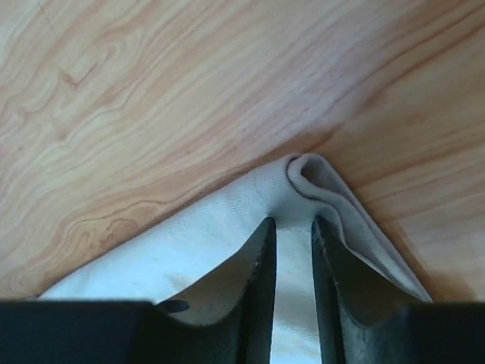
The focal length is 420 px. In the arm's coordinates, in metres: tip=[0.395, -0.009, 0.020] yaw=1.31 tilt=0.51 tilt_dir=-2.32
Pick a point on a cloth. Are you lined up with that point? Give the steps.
Cloth: at (295, 189)
Spot straight below the gripper: (296, 226)
Offset right in the image ≈ 0.001 m
Offset up in the image ≈ 0.020 m
Image right, in the arm's axes = (cos(yaw), sin(yaw)) = (cos(1.31), sin(1.31)) = (0.258, 0.966)
Image up, in the arm's axes = (-sin(yaw), cos(yaw)) = (-0.966, 0.258)
Move = offset right × image right + offset up × image up = 0.001 × (0.258, 0.966) + 0.020 × (-0.966, 0.258) = (-0.019, 0.006) m
Goal = tip + move = (0.395, -0.009) + (-0.019, 0.006) = (0.376, -0.003) m
Length of the move = √((-0.019)² + 0.006²) = 0.01992 m
Lined up (within 0.02 m)? 0.01992 < 0.02, so yes
